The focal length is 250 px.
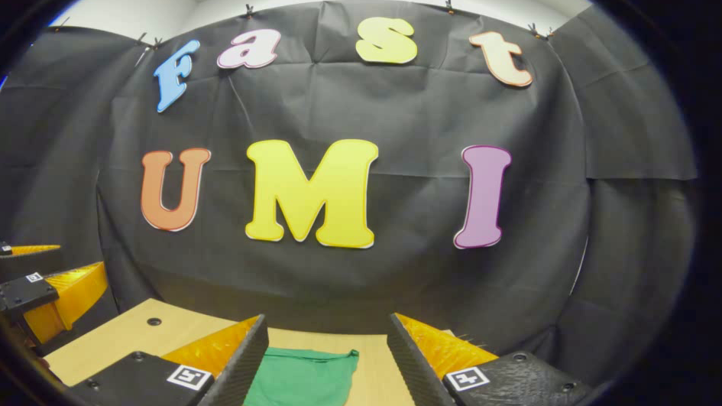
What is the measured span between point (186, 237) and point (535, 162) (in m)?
1.129

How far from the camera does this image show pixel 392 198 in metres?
0.626

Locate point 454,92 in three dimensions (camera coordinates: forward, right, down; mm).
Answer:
(666, 306, -394)

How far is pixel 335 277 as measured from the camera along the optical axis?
0.618 meters

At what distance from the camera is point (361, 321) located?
66.2 cm

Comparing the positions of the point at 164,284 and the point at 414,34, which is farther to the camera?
the point at 414,34

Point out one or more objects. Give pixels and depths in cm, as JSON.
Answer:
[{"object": "folded green shirt", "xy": [298, 381], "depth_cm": 41.9}]

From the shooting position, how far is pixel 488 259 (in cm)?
63.5

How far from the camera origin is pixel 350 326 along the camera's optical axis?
66.6 cm

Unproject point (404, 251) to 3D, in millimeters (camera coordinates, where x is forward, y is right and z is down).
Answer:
(619, 115, 140)

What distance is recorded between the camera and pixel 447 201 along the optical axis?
61.9 cm

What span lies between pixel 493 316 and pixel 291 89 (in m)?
1.048

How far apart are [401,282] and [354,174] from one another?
352 millimetres

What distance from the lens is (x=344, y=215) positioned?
0.619 meters

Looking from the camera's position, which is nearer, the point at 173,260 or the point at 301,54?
the point at 173,260

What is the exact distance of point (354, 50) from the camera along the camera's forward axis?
0.674 meters

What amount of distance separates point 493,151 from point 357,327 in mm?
719
